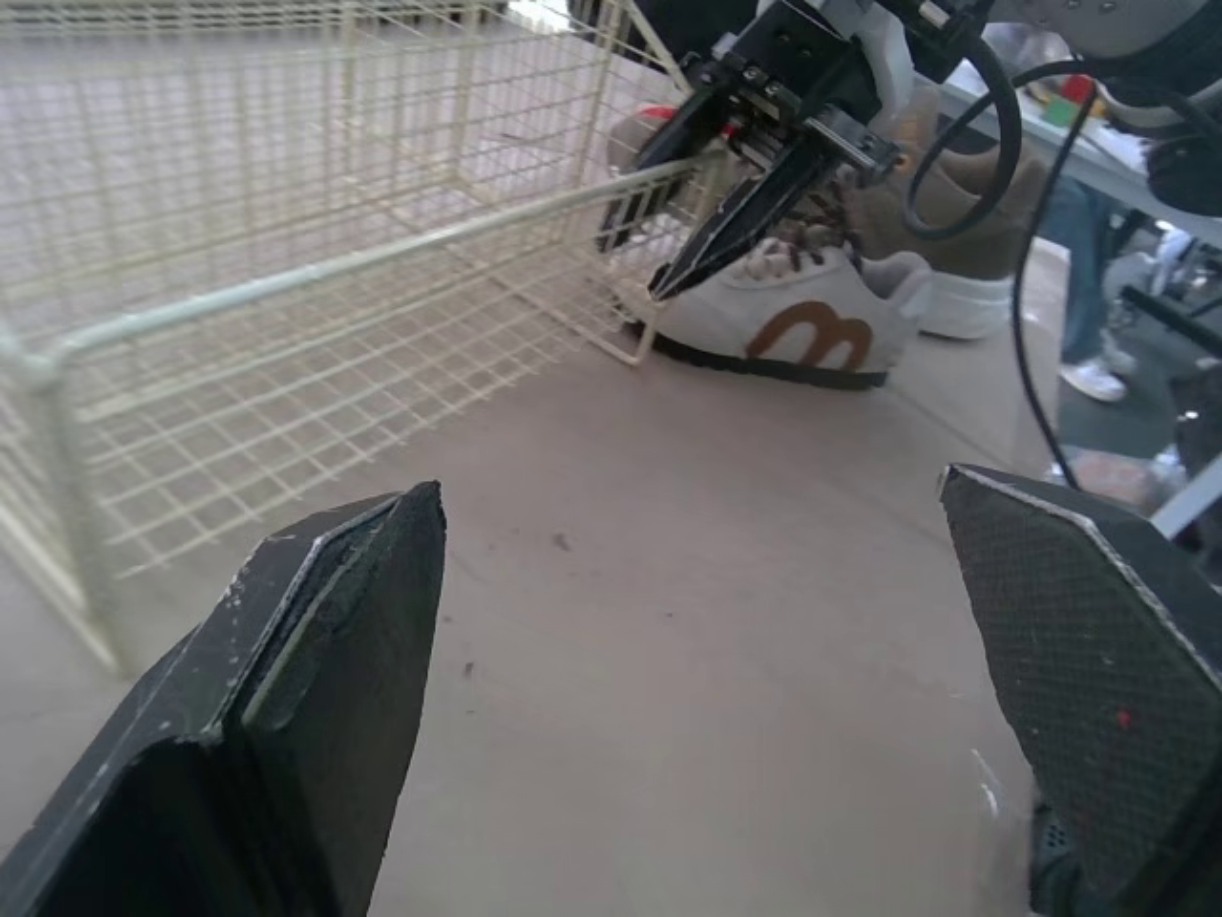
[INFO] width across the shoe @ (x=816, y=316) (centimeters): 7
[INFO] the shoe @ (x=816, y=316) measured length (centimeters): 13
